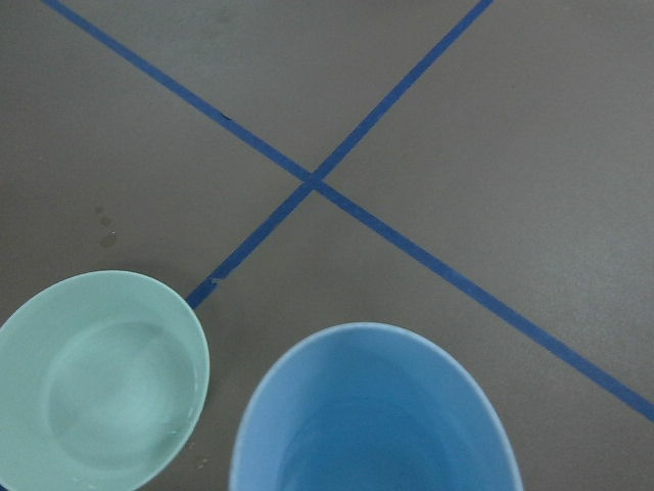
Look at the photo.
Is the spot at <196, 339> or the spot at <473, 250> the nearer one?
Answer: spot at <196, 339>
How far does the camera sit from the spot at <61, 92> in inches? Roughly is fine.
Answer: 15
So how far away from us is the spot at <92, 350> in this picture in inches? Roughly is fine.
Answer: 11
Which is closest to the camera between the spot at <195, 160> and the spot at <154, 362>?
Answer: spot at <154, 362>
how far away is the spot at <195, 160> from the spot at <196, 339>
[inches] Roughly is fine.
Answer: 6
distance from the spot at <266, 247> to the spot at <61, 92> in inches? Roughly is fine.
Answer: 9
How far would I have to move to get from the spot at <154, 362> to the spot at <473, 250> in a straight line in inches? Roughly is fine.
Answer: 9
